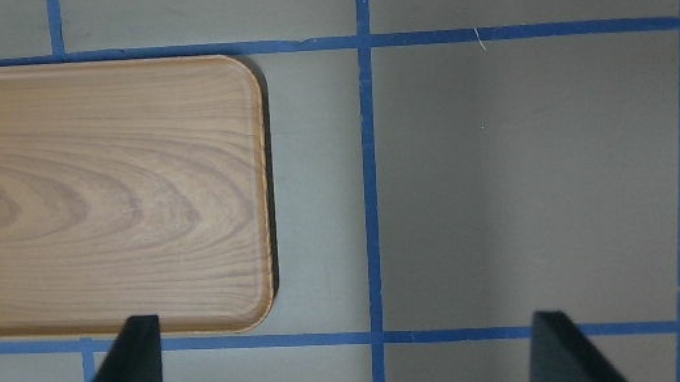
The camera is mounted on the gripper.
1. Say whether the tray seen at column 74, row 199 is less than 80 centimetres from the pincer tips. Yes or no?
Yes
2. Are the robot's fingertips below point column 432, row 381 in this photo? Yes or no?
No
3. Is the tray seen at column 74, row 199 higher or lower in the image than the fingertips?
Higher
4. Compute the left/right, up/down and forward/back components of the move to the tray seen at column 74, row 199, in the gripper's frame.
19.6 centimetres to the left, 5.4 centimetres down, 33.3 centimetres forward
